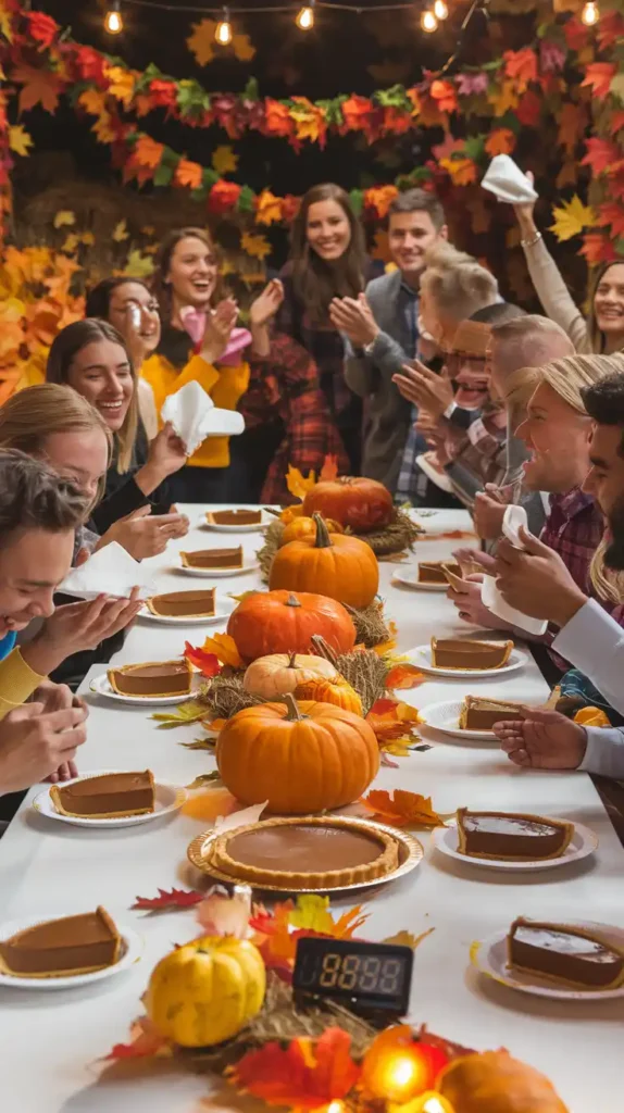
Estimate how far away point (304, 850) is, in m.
1.48
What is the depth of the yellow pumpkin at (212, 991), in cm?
107.0
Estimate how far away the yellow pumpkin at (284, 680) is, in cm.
197.9
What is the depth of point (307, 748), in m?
1.68
